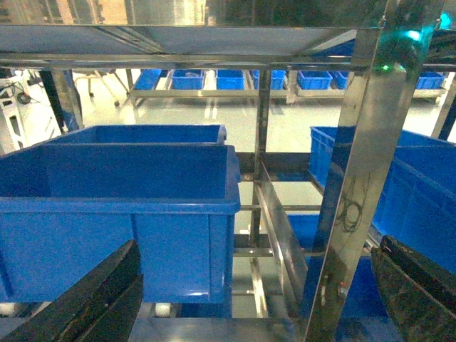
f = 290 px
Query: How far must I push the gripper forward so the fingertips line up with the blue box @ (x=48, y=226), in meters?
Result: 0.225 m along the approach axis.
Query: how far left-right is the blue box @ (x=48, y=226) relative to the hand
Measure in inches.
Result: 10.1 in left or so.
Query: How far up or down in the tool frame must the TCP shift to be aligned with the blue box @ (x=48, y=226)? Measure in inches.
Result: Move the gripper 7.1 in down.
